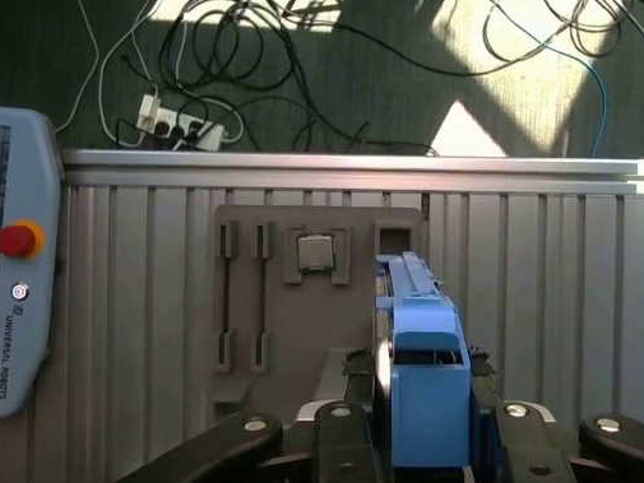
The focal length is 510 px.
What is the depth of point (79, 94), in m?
1.354
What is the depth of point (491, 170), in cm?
51.2
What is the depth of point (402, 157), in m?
0.513
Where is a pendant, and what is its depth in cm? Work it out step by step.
Pixel: (13, 261)
Opposite edges: (19, 108), (19, 409)
Size in the image = 409 - 108 = 301 px
Real size: about 28.7 cm
Depth = focal length * real size / size in the image = 510 * 28.7 / 301 = 48.6 cm
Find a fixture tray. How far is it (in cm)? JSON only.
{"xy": [281, 230], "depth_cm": 49.9}
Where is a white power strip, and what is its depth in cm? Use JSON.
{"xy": [179, 128], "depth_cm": 132.0}
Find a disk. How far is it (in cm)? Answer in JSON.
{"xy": [422, 349], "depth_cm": 13.4}
